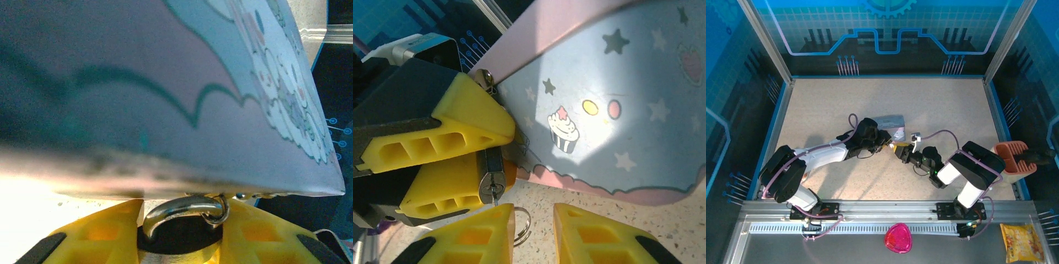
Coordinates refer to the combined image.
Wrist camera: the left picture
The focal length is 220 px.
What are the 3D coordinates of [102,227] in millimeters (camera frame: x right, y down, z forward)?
(-24, 31, 69)

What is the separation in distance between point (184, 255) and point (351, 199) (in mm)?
642

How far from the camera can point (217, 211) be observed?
66 millimetres

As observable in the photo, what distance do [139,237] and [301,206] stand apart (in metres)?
0.640

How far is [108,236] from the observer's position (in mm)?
66

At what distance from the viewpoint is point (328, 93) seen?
0.613 meters

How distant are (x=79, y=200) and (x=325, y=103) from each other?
0.685 metres

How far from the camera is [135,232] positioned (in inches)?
2.62

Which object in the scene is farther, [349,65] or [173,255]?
[349,65]

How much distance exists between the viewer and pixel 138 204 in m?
0.082

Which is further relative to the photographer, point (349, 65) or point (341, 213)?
point (349, 65)

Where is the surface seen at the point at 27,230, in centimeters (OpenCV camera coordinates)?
(-9.9, 6.6, 14.1)

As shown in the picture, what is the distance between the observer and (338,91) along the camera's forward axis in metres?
0.601

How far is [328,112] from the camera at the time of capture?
60.0 cm

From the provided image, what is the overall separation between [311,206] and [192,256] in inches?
24.82

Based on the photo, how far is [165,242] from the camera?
0.231ft

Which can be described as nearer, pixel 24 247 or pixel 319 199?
pixel 24 247
